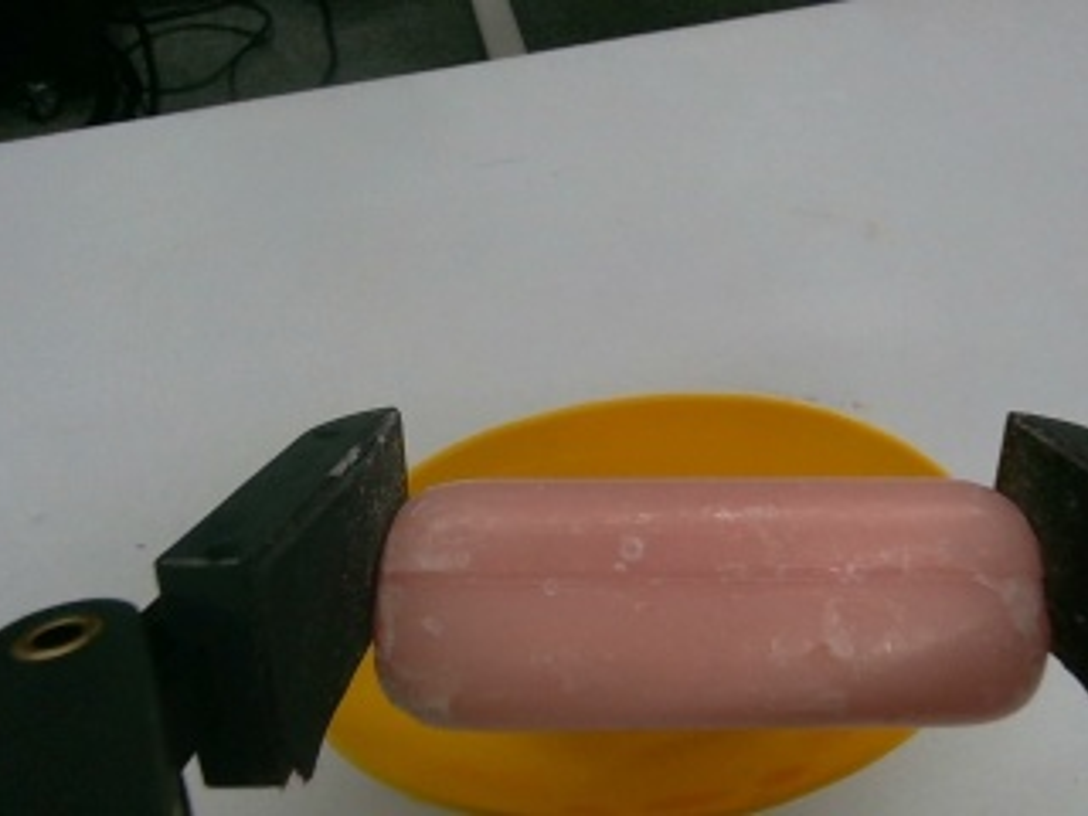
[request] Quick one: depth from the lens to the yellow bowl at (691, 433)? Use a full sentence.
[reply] The yellow bowl at (691, 433) is at a depth of 154 millimeters.
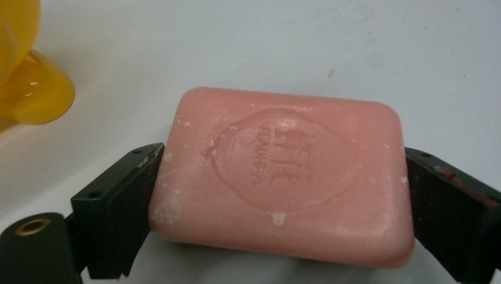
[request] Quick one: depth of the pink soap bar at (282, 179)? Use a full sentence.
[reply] The pink soap bar at (282, 179) is at a depth of 67 millimeters.
